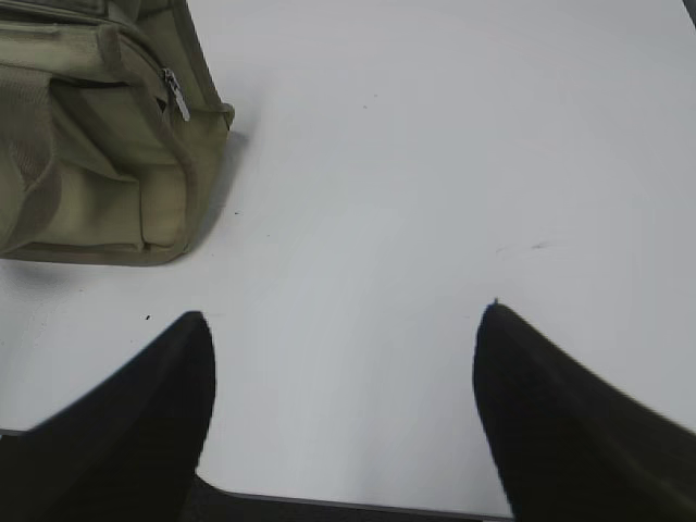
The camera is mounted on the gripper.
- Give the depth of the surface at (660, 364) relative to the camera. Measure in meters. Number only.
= 0.333
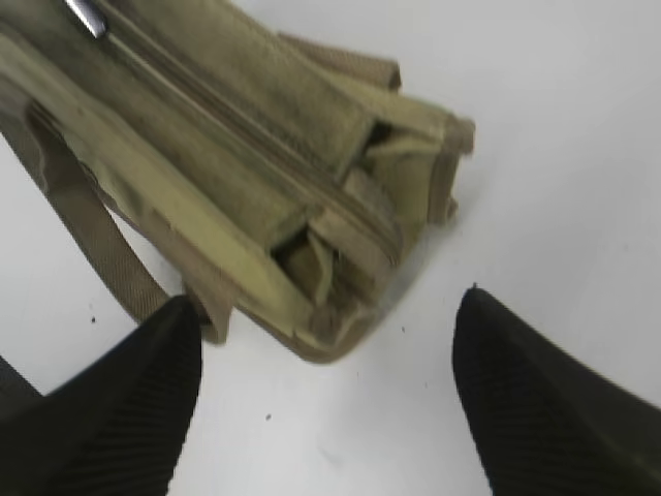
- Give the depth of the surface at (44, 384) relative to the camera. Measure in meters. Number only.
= 0.353
